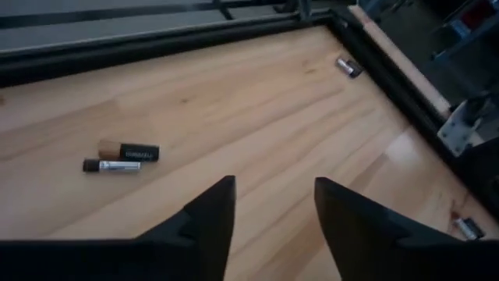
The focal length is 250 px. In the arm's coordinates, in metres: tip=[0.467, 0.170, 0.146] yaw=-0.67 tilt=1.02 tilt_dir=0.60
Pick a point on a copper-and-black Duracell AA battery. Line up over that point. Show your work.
Copper-and-black Duracell AA battery: pixel (115, 151)
Going straight down, the gripper lands at: (193, 248)
Gap right in the picture ≈ -0.080 m
Gap up in the picture ≈ 0.071 m
Picture right, in the arm's axes = (cos(yaw), sin(yaw)) = (cos(-0.67), sin(-0.67)) = (0.784, -0.621)
Picture up, in the arm's axes = (-sin(yaw), cos(yaw)) = (0.621, 0.784)
Move = gap right · picture right + gap up · picture up = -0.080 · (0.784, -0.621) + 0.071 · (0.621, 0.784) = (-0.019, 0.105) m
New position = tip + move = (0.467, 0.170) + (-0.019, 0.105) = (0.448, 0.275) m
Distance to move = √((-0.019)² + 0.105²) = 0.107 m
Lined up already (within 0.02 m)? 0.107 ≥ 0.02, so no
